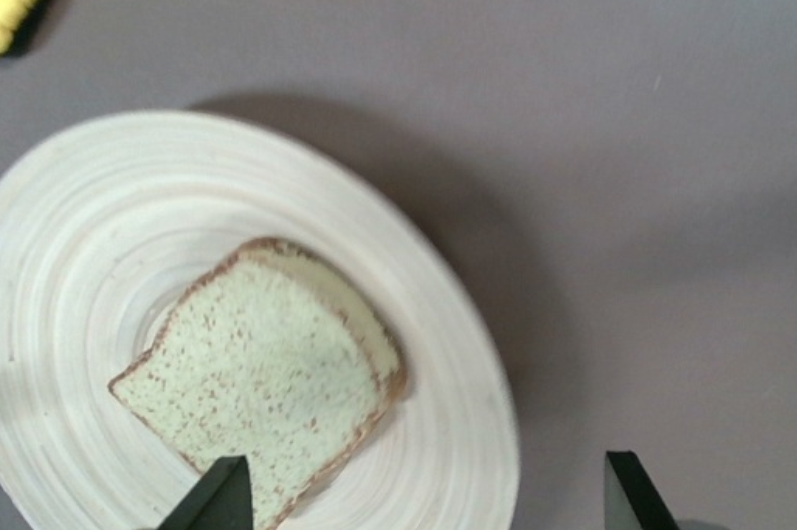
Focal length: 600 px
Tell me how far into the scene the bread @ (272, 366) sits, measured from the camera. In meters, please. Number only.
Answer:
0.280
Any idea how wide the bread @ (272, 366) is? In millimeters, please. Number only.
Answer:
108
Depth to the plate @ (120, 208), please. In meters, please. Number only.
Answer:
0.282
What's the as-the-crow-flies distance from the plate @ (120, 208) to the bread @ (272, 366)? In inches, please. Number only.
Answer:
4.1
